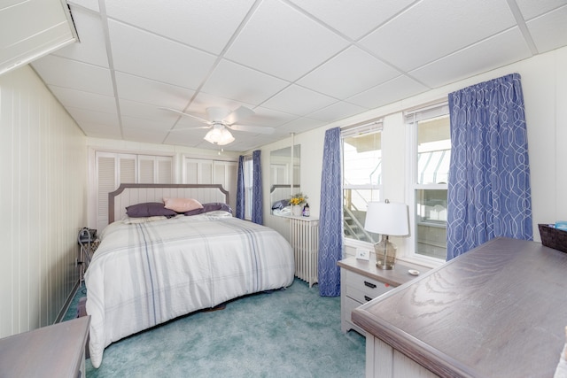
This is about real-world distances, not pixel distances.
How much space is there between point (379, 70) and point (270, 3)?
1.02 m

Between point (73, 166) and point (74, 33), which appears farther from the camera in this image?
point (73, 166)

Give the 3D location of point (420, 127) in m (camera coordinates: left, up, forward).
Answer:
(-1.38, 0.62, 2.29)

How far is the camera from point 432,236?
2.25m

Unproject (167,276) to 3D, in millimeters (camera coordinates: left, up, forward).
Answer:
(1130, -857, 2227)

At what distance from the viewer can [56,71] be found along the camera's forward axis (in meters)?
1.74

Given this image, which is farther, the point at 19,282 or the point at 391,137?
the point at 391,137

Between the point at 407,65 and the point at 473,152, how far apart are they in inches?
33.0

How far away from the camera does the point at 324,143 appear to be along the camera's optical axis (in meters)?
3.05

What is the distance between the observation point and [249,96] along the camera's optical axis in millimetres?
2221

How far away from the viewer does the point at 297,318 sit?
7.62ft

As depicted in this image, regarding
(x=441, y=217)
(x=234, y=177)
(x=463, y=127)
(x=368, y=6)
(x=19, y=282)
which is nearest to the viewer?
(x=368, y=6)

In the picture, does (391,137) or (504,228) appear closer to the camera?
(504,228)

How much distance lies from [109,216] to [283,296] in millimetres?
3425

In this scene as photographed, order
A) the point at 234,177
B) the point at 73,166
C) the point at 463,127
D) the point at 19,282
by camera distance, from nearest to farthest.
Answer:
the point at 19,282, the point at 463,127, the point at 73,166, the point at 234,177

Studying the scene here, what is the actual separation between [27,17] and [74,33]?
0.96 feet

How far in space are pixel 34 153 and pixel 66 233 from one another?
136cm

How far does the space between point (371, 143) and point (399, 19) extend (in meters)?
1.63

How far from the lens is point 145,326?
6.78 ft

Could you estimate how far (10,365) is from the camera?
0.81 metres

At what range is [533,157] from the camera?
1581 mm

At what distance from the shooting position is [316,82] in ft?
6.40

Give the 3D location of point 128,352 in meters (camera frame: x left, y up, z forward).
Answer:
(1.26, -1.33, 1.85)
